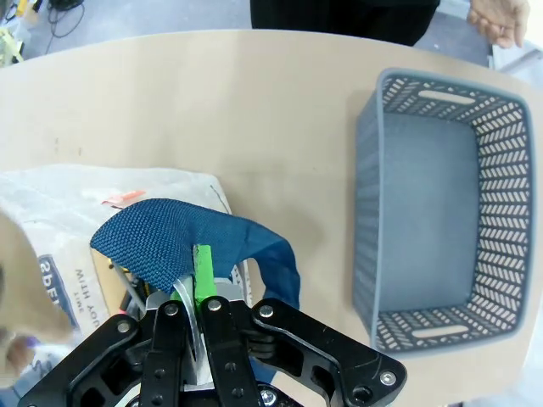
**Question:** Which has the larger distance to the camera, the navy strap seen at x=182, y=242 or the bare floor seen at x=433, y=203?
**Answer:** bare floor

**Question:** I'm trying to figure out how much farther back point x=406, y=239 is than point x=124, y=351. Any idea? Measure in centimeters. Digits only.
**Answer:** 24.9

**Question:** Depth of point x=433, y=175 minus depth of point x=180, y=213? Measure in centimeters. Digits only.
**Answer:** 19.1

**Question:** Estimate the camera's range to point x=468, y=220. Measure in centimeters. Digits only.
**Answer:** 33.8

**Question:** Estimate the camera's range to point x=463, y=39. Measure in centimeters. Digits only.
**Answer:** 88.9

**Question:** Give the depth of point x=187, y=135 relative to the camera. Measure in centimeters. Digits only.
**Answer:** 33.0

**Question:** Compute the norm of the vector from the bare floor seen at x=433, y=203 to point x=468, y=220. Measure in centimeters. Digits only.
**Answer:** 6.1

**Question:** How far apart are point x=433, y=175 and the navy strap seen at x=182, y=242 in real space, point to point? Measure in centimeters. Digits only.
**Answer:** 31.3

